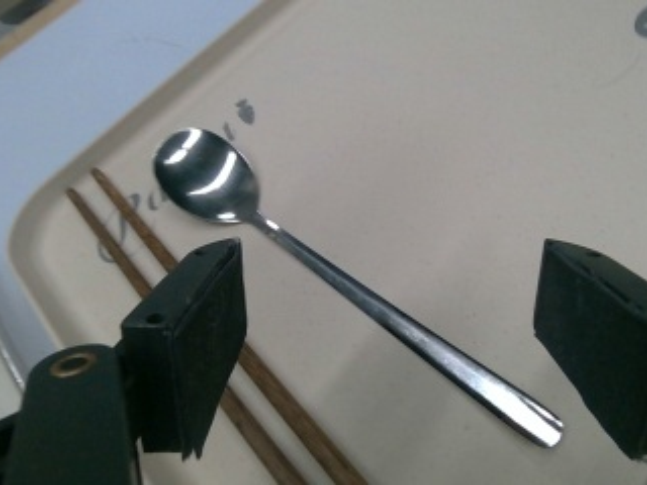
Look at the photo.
Query: Tell me the distance from the camera to the point at [302, 81]. I need it in inches. A rough figure will do.
Result: 9
Query: 15 inches — is the point at [265, 122] closer than that to the camera?
Result: Yes
Query: Calculate the distance from the point at [567, 201] to the point at [168, 148]. I need it in inches. A rough figure will do.
Result: 6
Query: Check whether the point at [639, 134] lies at a greater depth than the point at [168, 372].
Result: Yes
Query: Nearer to camera: the point at [55, 279], or the point at [567, 201]?
Result: point at [567, 201]
Query: Measure the straight-line distance from the point at [639, 134] to the point at [55, 279]. I need it in inches. A rough figure will do.
Result: 10
Query: What's the distance from my viewpoint to the point at [168, 148]? I need it in inches. A rough figure will do.
Result: 8
Query: Kindly provide the distance between the point at [302, 81] and the point at [168, 372]. I need it in inches. A rough figure will do.
Result: 7
